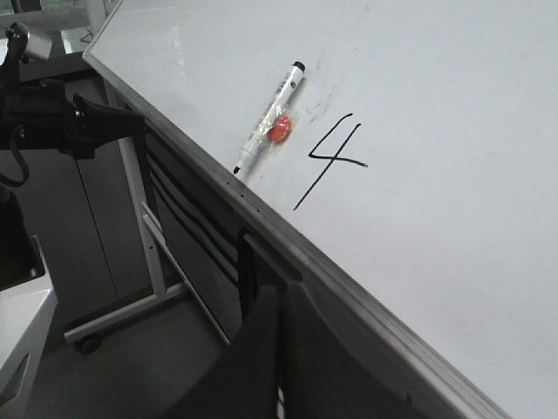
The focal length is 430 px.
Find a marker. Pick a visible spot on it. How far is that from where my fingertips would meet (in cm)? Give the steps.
Where the fingertips would meet: at (284, 316), depth ≈ 11.7 cm
Marker: at (289, 85), depth ≈ 42.5 cm
Ahead = object depth - fingertip depth = 42.5 - 11.7 = 30.8 cm
Right of the fingertips ≈ 0.7 cm
Down from the fingertips ≈ -14.6 cm
Total distance = √(ahead² + right² + down²) = √(30.8² + 0.7² + (-14.6)²) = 34.1 cm
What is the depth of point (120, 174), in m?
1.127
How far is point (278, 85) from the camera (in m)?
0.463
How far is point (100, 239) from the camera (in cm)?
120.3
